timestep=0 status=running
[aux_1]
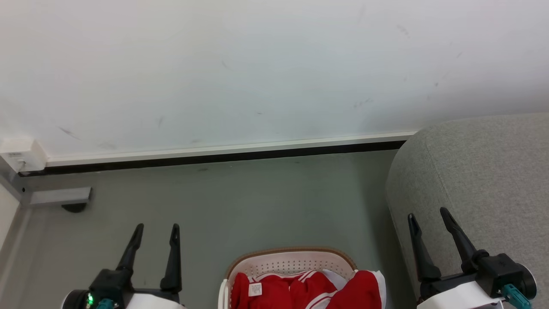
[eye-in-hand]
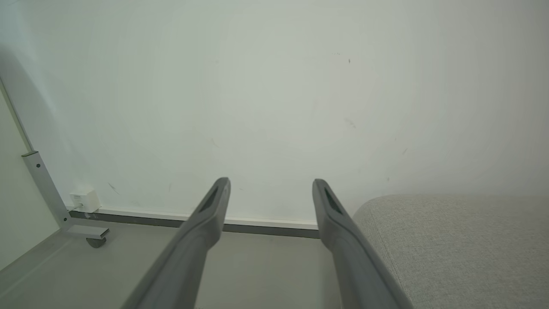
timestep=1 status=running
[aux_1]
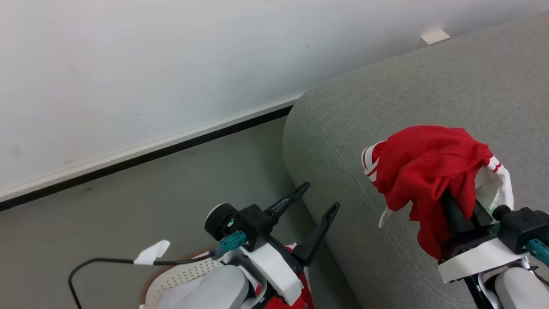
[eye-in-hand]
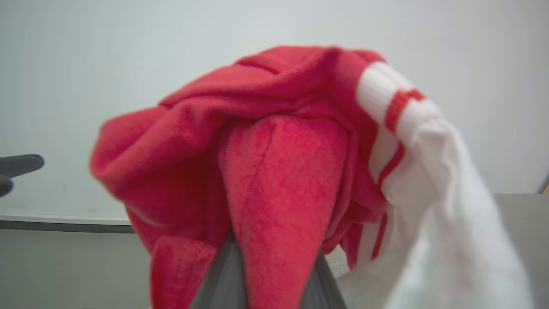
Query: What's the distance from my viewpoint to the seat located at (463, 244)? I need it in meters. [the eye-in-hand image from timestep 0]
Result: 0.275
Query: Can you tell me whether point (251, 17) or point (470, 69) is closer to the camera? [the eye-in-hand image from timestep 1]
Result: point (251, 17)
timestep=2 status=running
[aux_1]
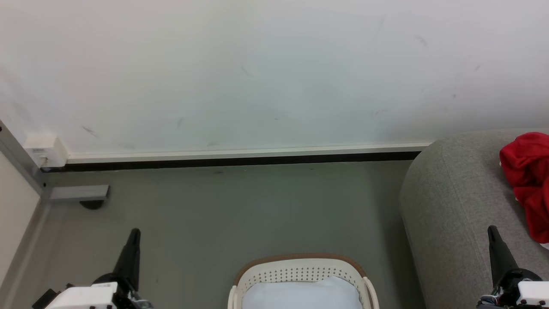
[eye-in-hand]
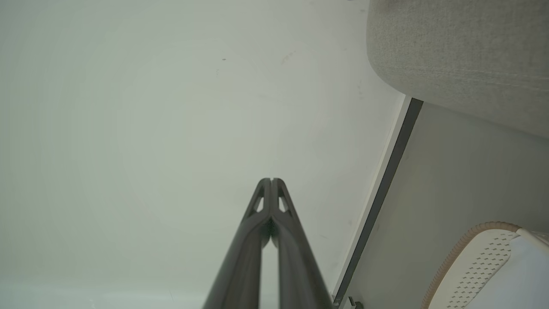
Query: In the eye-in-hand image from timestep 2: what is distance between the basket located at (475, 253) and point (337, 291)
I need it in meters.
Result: 0.771
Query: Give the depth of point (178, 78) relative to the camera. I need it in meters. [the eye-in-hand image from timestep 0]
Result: 0.615
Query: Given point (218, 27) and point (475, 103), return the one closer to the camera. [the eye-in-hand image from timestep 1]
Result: point (218, 27)
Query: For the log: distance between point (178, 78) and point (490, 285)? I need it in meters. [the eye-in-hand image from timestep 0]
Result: 0.775
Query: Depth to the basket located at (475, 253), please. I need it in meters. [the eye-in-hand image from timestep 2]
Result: 0.329
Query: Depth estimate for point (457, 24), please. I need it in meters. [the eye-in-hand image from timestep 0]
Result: 0.455
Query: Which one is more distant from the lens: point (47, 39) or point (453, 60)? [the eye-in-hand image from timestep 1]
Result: point (453, 60)
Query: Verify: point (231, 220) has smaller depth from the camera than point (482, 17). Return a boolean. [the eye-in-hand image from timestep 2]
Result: False
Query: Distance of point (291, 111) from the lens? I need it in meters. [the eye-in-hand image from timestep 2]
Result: 0.612
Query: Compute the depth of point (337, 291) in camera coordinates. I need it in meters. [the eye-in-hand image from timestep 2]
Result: 0.970
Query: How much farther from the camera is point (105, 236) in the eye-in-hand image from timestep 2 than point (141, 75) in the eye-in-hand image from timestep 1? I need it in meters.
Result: 0.219
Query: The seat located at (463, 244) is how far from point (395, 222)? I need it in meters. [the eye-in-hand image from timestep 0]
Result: 0.095
